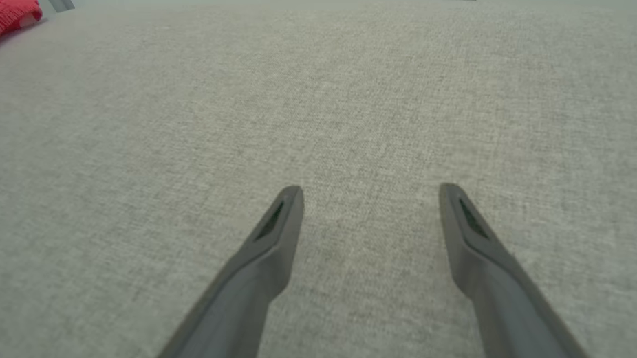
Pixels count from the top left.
What's the distance to the spot at (179,62) from the camera position (millimeters)? Format: JSON
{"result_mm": 232}
What's the distance to the spot at (503,46) from the camera position (millimeters)? Format: JSON
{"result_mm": 178}
What's the distance to the spot at (71,285) from the camera position (millimeters)? Format: JSON
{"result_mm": 123}
What's the distance to the spot at (629,150) from the camera position (millimeters)? Format: JSON
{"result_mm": 111}
